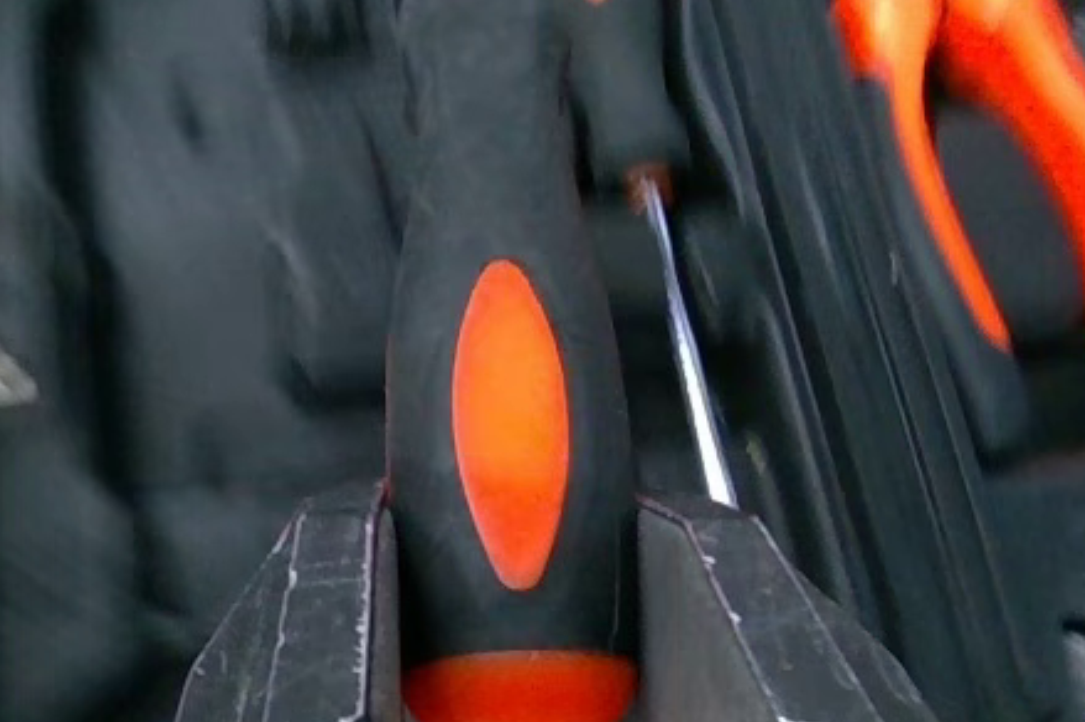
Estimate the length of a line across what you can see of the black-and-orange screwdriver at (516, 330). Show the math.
True span ≈ 2.2 cm
Endpoints: (392, 340), (612, 324)
Span in pixels = √((612 − 392)² + (340 − 324)²) = 221 px
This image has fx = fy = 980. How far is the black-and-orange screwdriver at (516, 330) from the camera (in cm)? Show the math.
Depth = focal length × true span ÷ span in pixels = 980 × 2.2 ÷ 221 = 9.8 cm
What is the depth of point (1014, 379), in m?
0.161
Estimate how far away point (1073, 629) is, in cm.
15.0
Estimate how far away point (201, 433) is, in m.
0.154
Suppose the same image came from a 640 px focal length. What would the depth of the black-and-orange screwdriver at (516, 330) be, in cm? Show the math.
Depth = focal length × true span ÷ span in pixels = 640 × 2.2 ÷ 221 = 6.4 cm
